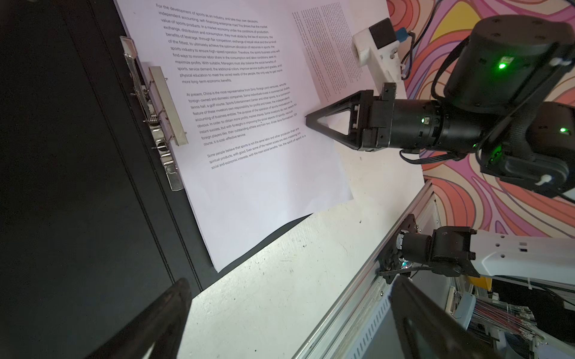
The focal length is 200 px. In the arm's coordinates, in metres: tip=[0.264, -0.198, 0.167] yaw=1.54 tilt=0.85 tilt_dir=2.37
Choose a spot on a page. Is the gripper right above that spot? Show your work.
Page: pixel (262, 173)
Where the gripper would land: (197, 242)
Offset right in the picture ≈ 0.078 m
Offset up in the picture ≈ 0.076 m
Picture right, in the arm's axes = (cos(yaw), sin(yaw)) = (cos(1.54), sin(1.54)) = (0.031, 1.000)
Picture up, in the arm's axes = (-sin(yaw), cos(yaw)) = (-1.000, 0.031)
Move = offset right · picture right + offset up · picture up = 0.078 · (0.031, 1.000) + 0.076 · (-1.000, 0.031) = (-0.074, 0.080) m
Target = tip + move = (0.264, -0.198) + (-0.074, 0.080) = (0.190, -0.118) m
Length of the move = √((-0.074)² + 0.080²) = 0.109 m
Lined up (within 0.02 m)? 0.109 ≥ 0.02, so no
